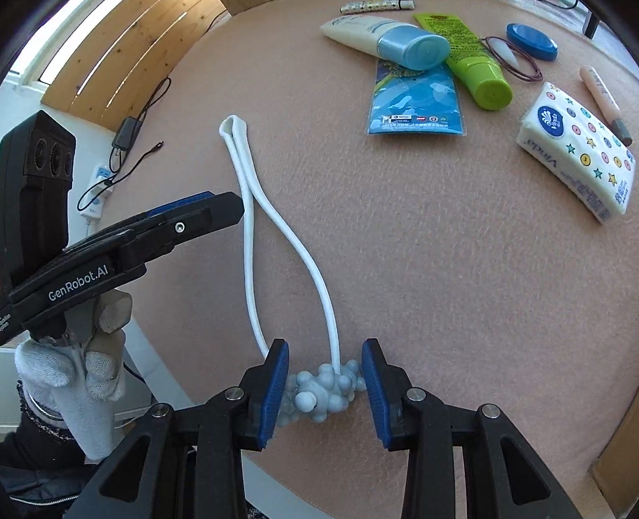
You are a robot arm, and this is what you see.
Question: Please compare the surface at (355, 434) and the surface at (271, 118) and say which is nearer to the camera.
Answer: The surface at (355, 434)

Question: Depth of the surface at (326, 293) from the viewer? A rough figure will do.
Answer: About 133 mm

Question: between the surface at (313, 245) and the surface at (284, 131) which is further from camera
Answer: The surface at (284, 131)

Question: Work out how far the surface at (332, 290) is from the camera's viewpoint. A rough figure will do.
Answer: About 139 mm

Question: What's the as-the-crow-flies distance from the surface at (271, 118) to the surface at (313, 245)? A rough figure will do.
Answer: About 124 mm

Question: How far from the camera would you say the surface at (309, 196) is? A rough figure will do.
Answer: About 157 mm

